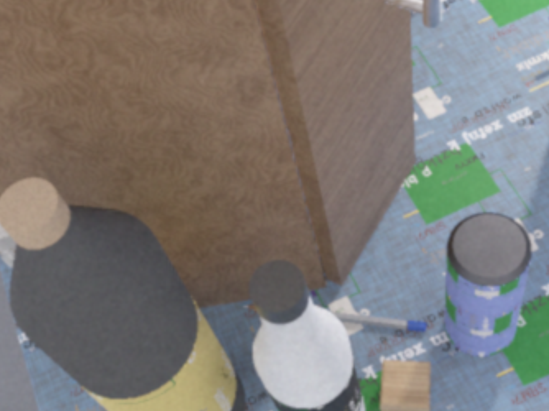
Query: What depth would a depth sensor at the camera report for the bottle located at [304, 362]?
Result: 0.493m
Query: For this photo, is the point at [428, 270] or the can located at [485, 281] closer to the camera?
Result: The can located at [485, 281]
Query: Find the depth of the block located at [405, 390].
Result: 0.609m
